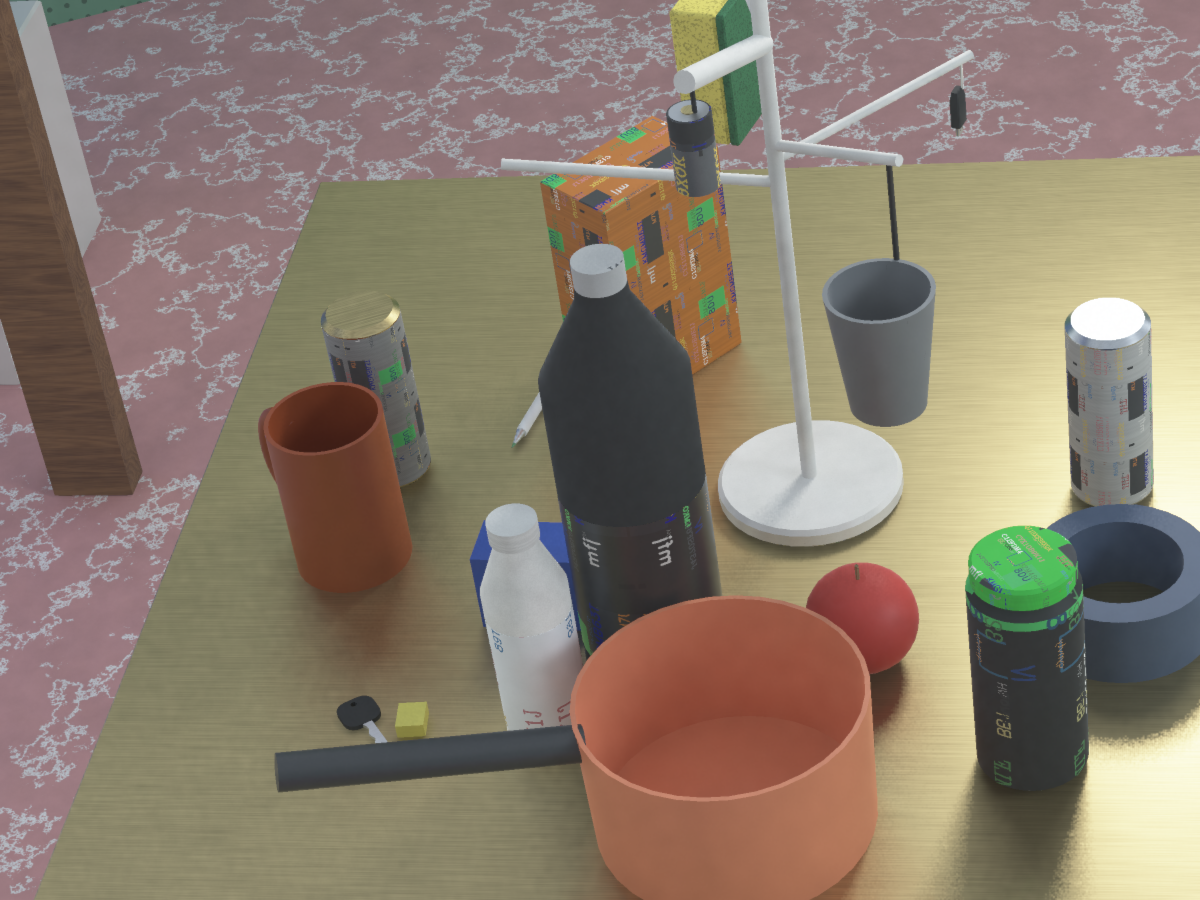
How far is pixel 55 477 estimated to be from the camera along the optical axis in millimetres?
3555

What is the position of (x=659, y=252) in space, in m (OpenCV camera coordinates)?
(0.040, -0.133, 1.981)

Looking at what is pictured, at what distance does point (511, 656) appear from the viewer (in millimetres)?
1717

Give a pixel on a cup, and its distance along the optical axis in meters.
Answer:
(882, 337), 1.708 meters

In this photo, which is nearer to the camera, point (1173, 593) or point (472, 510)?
point (1173, 593)

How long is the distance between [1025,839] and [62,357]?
6.574 ft

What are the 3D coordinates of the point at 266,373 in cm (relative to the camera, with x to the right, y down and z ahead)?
(-24.1, -5.5, 212.4)

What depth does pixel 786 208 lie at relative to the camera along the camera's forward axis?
1.798 metres

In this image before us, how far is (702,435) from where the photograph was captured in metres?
1.999

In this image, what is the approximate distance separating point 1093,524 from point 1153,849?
0.236 m

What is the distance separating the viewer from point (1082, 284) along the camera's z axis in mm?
2081

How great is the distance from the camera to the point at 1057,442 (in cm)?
194.3

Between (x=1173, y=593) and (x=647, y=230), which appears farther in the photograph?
(x=647, y=230)

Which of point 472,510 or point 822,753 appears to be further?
point 472,510

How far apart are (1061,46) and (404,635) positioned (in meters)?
2.465

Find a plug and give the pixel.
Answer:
(958, 109)

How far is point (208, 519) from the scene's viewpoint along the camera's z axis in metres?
1.995

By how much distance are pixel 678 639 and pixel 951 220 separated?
0.563m

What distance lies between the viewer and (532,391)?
2064 millimetres
